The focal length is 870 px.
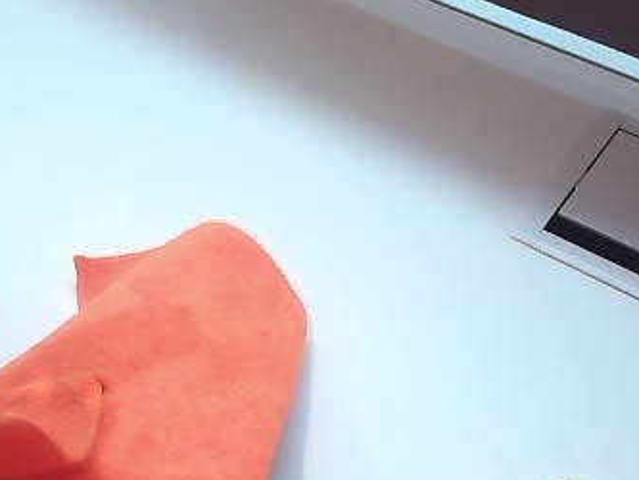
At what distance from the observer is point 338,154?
0.506 metres

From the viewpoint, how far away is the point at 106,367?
357mm

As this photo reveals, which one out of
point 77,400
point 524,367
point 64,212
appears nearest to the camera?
point 77,400

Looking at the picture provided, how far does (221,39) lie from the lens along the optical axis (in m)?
0.570

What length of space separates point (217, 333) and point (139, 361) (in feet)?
0.123

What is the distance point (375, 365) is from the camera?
1.366 feet

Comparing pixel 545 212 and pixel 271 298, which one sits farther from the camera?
pixel 545 212

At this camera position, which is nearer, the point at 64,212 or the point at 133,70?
the point at 64,212

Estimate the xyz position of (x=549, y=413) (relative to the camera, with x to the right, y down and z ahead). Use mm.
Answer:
(104, 79, 404)

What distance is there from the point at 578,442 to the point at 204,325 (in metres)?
0.174

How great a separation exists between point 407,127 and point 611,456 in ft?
0.721

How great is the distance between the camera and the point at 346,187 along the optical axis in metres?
0.490

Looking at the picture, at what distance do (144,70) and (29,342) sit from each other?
0.208 meters

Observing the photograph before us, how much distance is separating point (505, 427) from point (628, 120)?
221 millimetres

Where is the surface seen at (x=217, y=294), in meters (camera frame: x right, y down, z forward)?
(-0.046, 0.025, 0.391)

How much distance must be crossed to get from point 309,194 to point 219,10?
0.175m

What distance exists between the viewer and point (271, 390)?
14.49 inches

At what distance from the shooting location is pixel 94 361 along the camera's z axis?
35.7cm

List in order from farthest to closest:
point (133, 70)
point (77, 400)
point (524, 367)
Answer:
1. point (133, 70)
2. point (524, 367)
3. point (77, 400)

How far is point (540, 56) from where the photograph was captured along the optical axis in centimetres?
56.4

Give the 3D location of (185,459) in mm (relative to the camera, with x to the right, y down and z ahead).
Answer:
(-52, 86, 332)

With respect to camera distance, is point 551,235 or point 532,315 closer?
point 532,315

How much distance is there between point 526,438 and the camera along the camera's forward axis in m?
0.395
